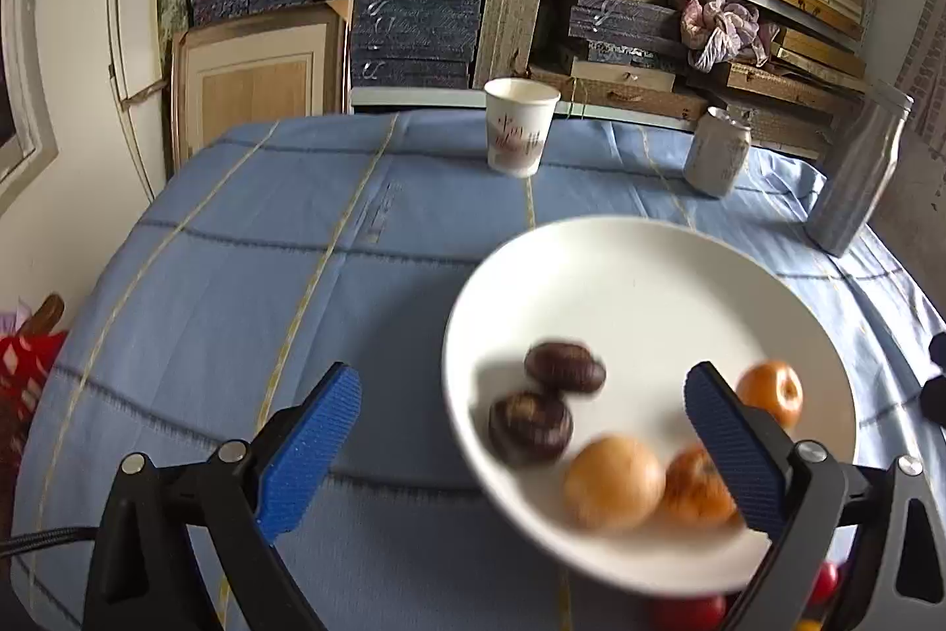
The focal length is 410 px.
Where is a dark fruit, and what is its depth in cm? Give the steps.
Location: (565, 366)
Edges: (525, 361), (606, 372)
Size in the image = √((606 - 525)² + (372 - 361)²) = 82 px
Actual size ≈ 4.1 cm
Distance = focal length × actual size / size in the image = 410 × 4.1 / 82 = 20.5 cm
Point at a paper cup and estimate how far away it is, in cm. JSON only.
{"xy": [521, 107], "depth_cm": 34.4}
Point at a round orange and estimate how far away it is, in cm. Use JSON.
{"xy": [770, 387], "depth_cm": 17.9}
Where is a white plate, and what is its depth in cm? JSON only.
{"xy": [657, 298], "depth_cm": 27.9}
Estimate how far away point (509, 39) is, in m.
1.113
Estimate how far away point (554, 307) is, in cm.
25.8
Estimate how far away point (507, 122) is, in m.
0.358
